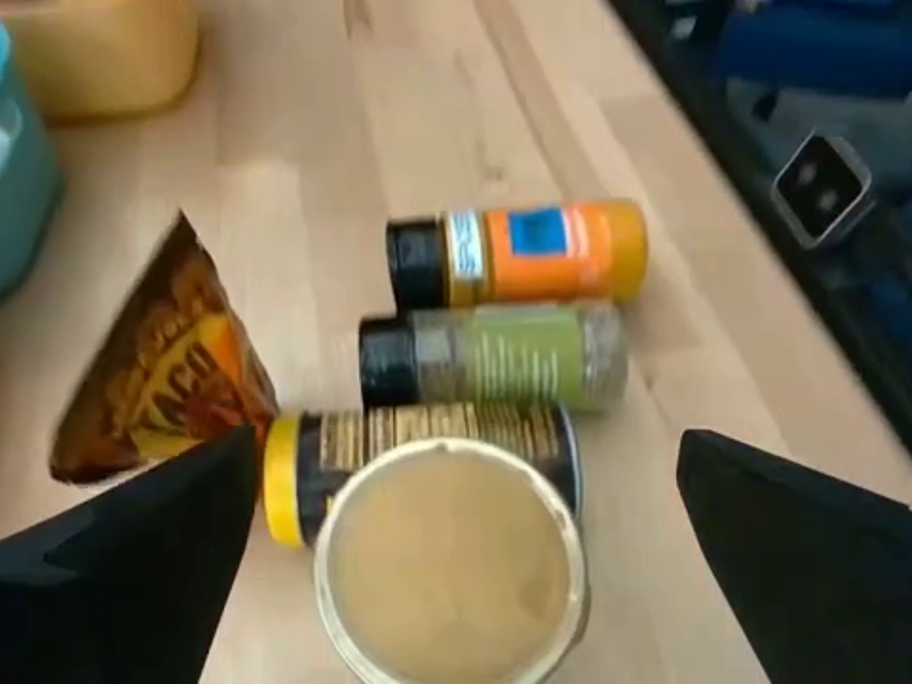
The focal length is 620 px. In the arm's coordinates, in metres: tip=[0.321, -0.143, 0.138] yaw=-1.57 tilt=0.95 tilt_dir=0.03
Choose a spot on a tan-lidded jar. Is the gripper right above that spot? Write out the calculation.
Tan-lidded jar: pixel (453, 591)
Where the gripper would land: (448, 521)
Offset right in the image ≈ 0.001 m
Offset up in the image ≈ -0.015 m
Image right, in the arm's axes = (cos(yaw), sin(yaw)) = (cos(-1.57), sin(-1.57)) = (0.001, -1.000)
Image up, in the arm's axes = (-sin(yaw), cos(yaw)) = (1.000, 0.001)
Move = offset right × image right + offset up × image up = 0.001 × (0.001, -1.000) + (-0.015) × (1.000, 0.001) = (-0.015, -0.001) m
New position = tip + move = (0.321, -0.143) + (-0.015, -0.001) = (0.306, -0.144) m
Length of the move = √((-0.015)² + (-0.001)²) = 0.015 m
Lined up (within 0.02 m)? 0.015 < 0.02, so yes
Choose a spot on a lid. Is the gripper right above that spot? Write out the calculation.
Lid: pixel (415, 234)
Where the gripper would land: (448, 521)
Offset right in the image ≈ -0.006 m
Offset up in the image ≈ 0.149 m
Image right, in the arm's axes = (cos(yaw), sin(yaw)) = (cos(-1.57), sin(-1.57)) = (0.001, -1.000)
Image up, in the arm's axes = (-sin(yaw), cos(yaw)) = (1.000, 0.001)
Move = offset right × image right + offset up × image up = -0.006 × (0.001, -1.000) + 0.149 × (1.000, 0.001) = (0.149, 0.006) m
New position = tip + move = (0.321, -0.143) + (0.149, 0.006) = (0.470, -0.137) m
Length of the move = √(0.149² + 0.006²) = 0.149 m
Lined up (within 0.02 m)? 0.149 ≥ 0.02, so no
